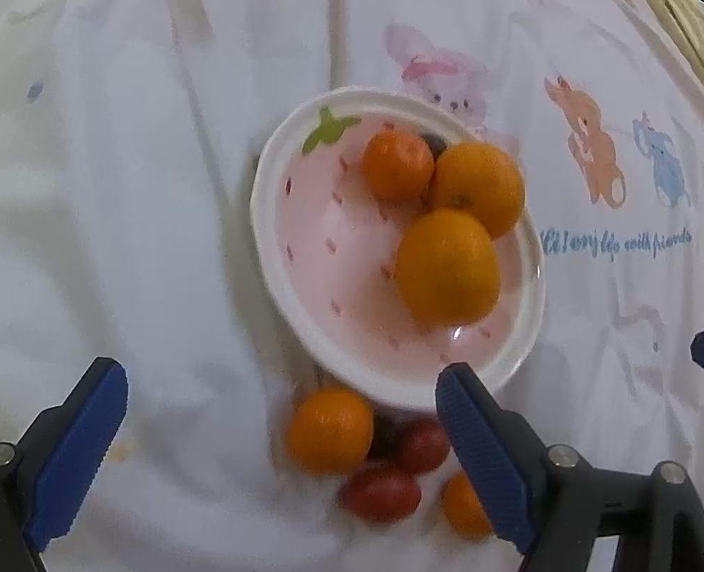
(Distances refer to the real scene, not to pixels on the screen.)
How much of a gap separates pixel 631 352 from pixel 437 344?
8.23 inches

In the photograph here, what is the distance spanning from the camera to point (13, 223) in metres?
0.148

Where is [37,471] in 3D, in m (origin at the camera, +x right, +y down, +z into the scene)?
(-0.055, 0.036, 0.058)

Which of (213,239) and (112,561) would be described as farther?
(213,239)

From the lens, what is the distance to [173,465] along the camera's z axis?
17.0cm

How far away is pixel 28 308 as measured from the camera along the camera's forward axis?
148 millimetres

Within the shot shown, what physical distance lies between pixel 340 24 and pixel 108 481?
310 millimetres

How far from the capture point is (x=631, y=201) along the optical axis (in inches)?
14.49

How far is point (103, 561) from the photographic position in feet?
0.450

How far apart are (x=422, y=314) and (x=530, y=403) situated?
4.27 inches

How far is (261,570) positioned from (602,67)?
58.5 centimetres

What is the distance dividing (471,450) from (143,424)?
13.9 centimetres

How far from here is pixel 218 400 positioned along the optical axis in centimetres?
18.7

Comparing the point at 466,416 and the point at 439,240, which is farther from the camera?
the point at 439,240

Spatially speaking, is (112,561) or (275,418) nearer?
(112,561)

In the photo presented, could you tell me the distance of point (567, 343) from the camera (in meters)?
0.280

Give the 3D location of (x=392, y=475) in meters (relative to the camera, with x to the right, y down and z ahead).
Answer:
(0.023, 0.095, 0.204)

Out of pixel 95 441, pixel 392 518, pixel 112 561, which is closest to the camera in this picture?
pixel 95 441

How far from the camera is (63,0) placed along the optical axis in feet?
0.560

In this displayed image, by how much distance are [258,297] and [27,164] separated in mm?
131

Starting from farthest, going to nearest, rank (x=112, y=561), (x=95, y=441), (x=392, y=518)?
1. (x=392, y=518)
2. (x=112, y=561)
3. (x=95, y=441)

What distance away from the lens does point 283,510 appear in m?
0.188

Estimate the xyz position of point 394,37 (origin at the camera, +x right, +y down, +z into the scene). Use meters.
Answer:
(0.041, -0.195, 0.305)
